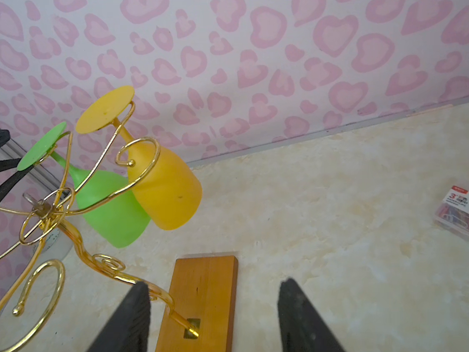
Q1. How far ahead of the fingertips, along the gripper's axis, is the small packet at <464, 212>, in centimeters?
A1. 22.5

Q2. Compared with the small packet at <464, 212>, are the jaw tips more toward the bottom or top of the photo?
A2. bottom

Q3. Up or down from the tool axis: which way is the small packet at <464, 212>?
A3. down

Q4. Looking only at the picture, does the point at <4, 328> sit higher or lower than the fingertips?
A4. lower

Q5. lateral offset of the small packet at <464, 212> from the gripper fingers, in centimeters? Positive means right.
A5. +34.2

